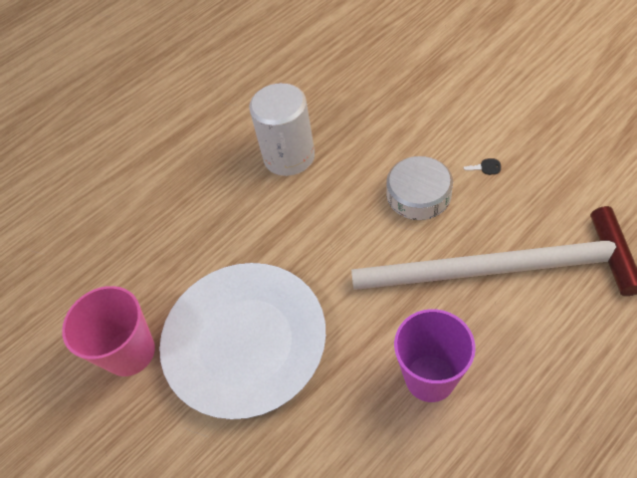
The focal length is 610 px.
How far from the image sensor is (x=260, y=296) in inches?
29.60

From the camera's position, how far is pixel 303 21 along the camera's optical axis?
1.042 meters

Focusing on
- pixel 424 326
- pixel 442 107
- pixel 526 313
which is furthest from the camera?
pixel 442 107

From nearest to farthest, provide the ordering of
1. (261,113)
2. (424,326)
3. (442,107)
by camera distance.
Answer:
(424,326)
(261,113)
(442,107)

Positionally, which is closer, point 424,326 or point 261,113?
point 424,326

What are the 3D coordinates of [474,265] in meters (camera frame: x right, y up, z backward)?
(0.184, -0.031, -0.724)

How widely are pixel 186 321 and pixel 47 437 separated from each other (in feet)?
0.649

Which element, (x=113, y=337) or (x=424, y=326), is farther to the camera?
(x=113, y=337)

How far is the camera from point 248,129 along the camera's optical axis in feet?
3.006

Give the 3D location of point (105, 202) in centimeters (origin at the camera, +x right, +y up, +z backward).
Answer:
(-30.2, 5.1, -86.8)

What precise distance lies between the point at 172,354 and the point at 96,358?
0.094m

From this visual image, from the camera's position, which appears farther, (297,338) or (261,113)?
(261,113)

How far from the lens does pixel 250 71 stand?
3.238 ft

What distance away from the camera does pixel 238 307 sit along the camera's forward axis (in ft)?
2.458

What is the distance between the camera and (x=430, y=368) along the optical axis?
681 millimetres

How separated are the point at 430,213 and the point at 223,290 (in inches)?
10.94

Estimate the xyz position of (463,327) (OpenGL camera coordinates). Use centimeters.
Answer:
(14.5, -8.8, -61.3)

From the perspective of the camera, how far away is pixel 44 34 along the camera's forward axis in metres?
1.098

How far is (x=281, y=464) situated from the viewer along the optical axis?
25.42 inches

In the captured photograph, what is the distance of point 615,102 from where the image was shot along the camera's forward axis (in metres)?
0.870

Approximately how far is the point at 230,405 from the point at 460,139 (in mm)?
477

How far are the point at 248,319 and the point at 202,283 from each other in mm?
73

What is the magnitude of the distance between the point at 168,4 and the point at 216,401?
759mm
